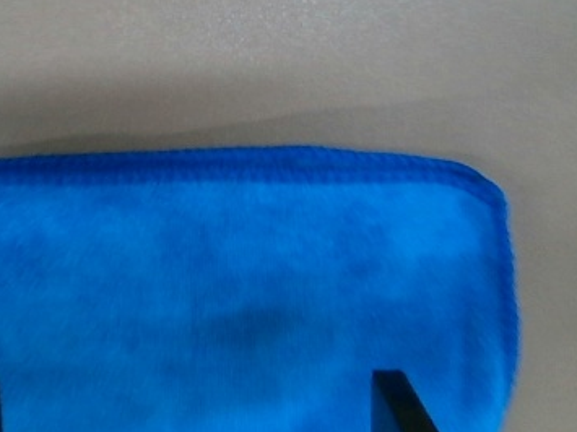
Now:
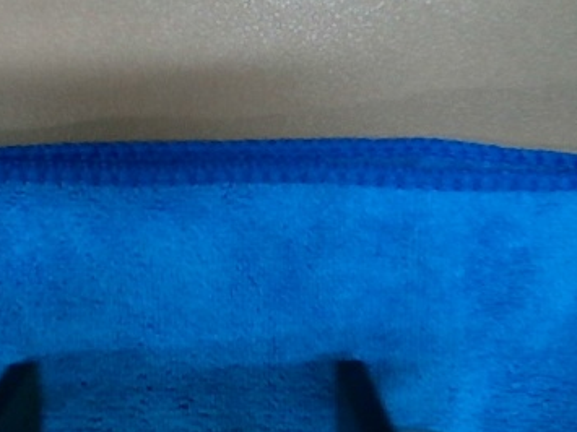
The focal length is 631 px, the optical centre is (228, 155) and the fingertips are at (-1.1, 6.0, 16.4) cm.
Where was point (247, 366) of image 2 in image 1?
[176, 318]
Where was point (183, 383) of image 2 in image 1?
[129, 332]
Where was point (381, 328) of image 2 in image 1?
[275, 288]
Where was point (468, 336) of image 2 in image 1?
[340, 292]
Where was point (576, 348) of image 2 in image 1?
[421, 299]
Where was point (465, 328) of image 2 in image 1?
[337, 286]
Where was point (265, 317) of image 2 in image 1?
[188, 281]
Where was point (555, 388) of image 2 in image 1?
[407, 330]
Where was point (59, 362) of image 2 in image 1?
[35, 319]
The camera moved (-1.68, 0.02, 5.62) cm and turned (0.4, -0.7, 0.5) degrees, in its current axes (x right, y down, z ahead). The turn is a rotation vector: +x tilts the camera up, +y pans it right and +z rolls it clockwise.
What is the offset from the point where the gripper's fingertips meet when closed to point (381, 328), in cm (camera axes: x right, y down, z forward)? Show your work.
Same point in image 1: (275, 288)
Lens distortion: small
With the camera's turn undone = (275, 288) rotated by (-0.4, 0.7, -0.5) degrees = (284, 292)
Parallax in x = 284 - 381 = -97 px
Pixels from centre = 284 - 228 = 56 px
Depth = (focal length * move right - pixels from centre * move ahead) / parallax = (631 * (-1.68) - 56 * 5.62) / (-97) = (-1060.08 - 314.72) / (-97) = -1374.8 / (-97) = 14.2 cm
Right of the camera = (x - centre x) * depth / focal length = (381 - 228) * 14.2 / 631 = 3.4 cm
Down from the camera = (y - centre y) * depth / focal length = (328 - 155) * 14.2 / 631 = 3.9 cm
From the fingertips = (right, down, depth) - fingertips = (3.4, 3.9, 14.2) - (-1.1, 6.0, 16.4) = (4.5, -2.1, -2.2) cm
Would the fingertips close on that exact spot? no
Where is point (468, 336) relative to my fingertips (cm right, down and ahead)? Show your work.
Same point in image 1: (340, 292)
Lens distortion: small
With the camera's turn undone = (340, 292) rotated by (-0.4, 0.7, -0.5) degrees = (349, 296)
Parallax in x = 349 - 468 = -119 px
Pixels from centre = 349 - 228 = 121 px
Depth = (focal length * move right - pixels from centre * move ahead) / parallax = (631 * (-1.68) - 121 * 5.62) / (-119) = (-1060.08 - 680.02) / (-119) = -1740.1 / (-119) = 14.6 cm
Right of the camera = (x - centre x) * depth / focal length = (468 - 228) * 14.6 / 631 = 5.6 cm
Down from the camera = (y - centre y) * depth / focal length = (336 - 155) * 14.6 / 631 = 4.2 cm
From the fingertips = (right, down, depth) - fingertips = (5.6, 4.2, 14.6) - (-1.1, 6.0, 16.4) = (6.7, -1.8, -1.8) cm
Would the fingertips close on that exact spot? no
